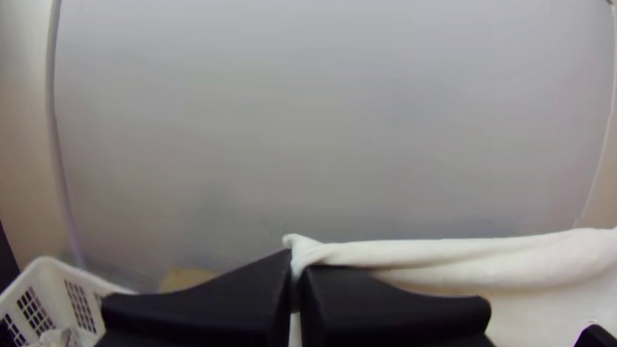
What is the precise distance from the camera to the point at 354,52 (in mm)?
526

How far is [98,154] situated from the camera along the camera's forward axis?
22.80 inches

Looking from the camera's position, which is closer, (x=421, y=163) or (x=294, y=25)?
(x=294, y=25)

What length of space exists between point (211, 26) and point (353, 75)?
12.25 inches

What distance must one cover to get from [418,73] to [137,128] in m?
0.653

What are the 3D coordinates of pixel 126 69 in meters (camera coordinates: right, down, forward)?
(-0.412, -0.244, 0.506)

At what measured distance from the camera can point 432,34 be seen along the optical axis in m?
0.510

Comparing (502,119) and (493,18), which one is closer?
(493,18)

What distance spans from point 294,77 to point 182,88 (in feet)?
0.794

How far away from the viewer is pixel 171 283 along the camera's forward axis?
1.907ft

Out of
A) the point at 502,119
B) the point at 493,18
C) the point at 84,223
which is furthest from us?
the point at 84,223

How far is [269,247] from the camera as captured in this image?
2.259 ft

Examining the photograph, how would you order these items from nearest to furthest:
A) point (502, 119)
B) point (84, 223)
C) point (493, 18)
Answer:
point (493, 18), point (502, 119), point (84, 223)

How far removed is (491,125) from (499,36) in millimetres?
230

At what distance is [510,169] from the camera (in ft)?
2.077

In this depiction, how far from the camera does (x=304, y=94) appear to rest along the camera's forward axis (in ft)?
1.827

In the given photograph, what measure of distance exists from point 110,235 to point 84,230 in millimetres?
118

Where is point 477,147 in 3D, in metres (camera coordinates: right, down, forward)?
(0.429, -0.068, 0.609)

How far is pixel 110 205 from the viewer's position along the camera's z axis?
2.087 ft

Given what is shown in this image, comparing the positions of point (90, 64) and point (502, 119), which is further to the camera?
point (502, 119)

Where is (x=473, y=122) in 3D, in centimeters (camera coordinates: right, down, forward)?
(40.3, -12.6, 58.5)

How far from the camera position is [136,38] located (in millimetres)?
481

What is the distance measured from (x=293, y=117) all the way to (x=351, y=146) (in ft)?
0.469
